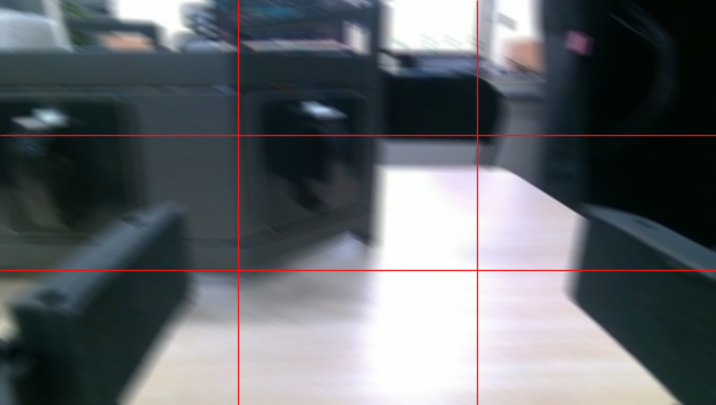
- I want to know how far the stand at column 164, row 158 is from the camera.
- 17.6 centimetres
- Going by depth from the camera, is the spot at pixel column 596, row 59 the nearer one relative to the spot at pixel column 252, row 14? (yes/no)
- yes
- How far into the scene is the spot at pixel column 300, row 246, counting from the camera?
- 21.3 centimetres
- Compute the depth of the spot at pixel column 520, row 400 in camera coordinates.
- 13.8 centimetres
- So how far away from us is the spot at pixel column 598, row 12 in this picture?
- 124.4 centimetres
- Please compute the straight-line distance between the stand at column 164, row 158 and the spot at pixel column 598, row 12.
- 145.5 centimetres
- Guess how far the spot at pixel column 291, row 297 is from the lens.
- 19.6 centimetres
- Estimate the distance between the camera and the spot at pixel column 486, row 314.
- 18.7 centimetres
